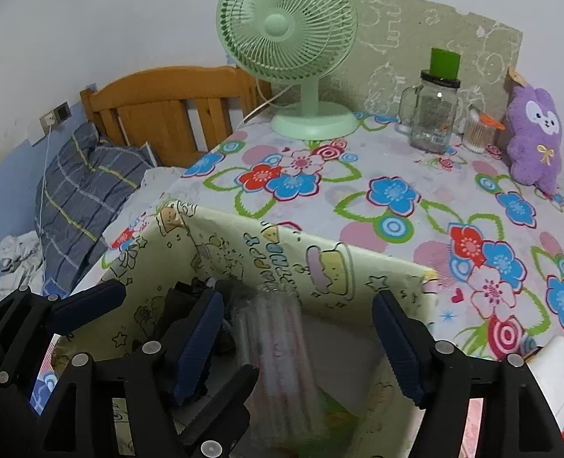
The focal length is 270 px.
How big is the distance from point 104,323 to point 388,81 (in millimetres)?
615

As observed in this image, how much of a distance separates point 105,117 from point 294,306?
1.195 m

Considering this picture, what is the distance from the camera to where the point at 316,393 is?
13.3 centimetres

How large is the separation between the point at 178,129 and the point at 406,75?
2.281ft

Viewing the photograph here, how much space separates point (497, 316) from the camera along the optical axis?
191mm

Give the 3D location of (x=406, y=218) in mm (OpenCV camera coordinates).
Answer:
(152, -12, 300)

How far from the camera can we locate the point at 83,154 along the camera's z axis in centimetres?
83.3

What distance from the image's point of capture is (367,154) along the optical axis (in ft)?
1.347

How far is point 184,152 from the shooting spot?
849mm

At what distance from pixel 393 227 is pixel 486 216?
15.3 cm

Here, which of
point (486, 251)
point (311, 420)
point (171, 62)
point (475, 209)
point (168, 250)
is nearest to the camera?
point (311, 420)

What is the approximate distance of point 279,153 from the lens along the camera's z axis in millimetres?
430

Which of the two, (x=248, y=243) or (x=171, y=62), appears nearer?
(x=248, y=243)

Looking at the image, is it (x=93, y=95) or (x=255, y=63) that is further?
(x=93, y=95)

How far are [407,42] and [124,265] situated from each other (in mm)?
591

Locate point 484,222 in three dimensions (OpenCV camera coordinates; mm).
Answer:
(273, -9, 281)

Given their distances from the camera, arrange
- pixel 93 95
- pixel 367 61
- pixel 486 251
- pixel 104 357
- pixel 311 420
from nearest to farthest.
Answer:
pixel 311 420
pixel 104 357
pixel 486 251
pixel 367 61
pixel 93 95

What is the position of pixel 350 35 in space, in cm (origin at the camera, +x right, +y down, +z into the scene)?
(9.3, -27.5, 29.3)

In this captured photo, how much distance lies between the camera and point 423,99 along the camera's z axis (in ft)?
1.165

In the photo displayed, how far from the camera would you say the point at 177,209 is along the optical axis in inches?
7.67

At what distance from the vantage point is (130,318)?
16.6 cm

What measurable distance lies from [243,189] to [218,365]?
243 millimetres

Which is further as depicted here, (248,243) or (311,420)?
(248,243)
